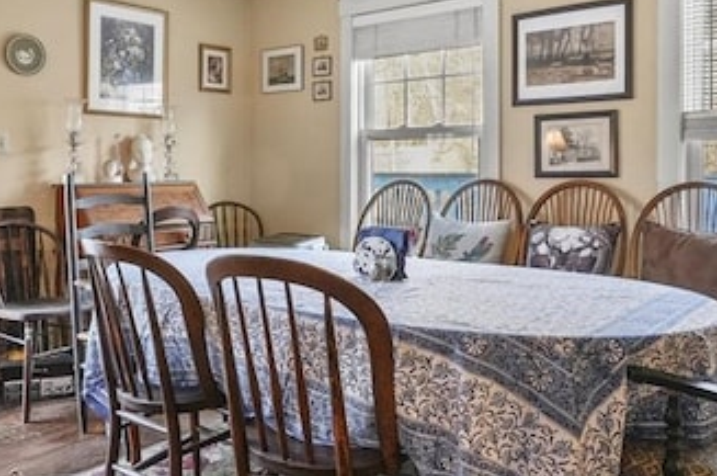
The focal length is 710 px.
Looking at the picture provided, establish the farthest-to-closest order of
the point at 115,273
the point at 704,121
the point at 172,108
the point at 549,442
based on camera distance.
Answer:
the point at 172,108 > the point at 704,121 > the point at 115,273 > the point at 549,442

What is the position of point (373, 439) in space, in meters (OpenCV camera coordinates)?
(0.03, 0.46, 1.70)

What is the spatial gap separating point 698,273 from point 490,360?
167 cm

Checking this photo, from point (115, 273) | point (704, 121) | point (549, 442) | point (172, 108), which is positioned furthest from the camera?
point (172, 108)

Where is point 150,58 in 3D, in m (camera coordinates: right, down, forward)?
(-1.27, -1.09, 4.16)

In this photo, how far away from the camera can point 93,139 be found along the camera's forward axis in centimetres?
391

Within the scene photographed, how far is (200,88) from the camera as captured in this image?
4.50 m

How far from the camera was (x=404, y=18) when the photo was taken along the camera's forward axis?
13.3 ft

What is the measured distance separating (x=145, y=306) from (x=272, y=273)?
20.7 inches

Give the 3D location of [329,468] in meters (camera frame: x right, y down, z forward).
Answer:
(-0.07, 0.52, 1.69)

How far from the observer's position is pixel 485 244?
3.46m

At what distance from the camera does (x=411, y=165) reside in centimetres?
421

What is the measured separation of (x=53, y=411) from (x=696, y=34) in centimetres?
338

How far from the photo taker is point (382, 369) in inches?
62.4

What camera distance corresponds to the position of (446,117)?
4023 millimetres

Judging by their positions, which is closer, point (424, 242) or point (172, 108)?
point (424, 242)

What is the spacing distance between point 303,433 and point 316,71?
3148mm

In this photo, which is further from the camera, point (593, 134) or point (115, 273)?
point (593, 134)

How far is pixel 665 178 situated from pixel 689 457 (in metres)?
1.91

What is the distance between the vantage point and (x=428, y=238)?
11.8ft

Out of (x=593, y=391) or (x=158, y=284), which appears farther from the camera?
(x=158, y=284)

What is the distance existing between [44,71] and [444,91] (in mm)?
2198

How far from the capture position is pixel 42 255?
3.68 metres
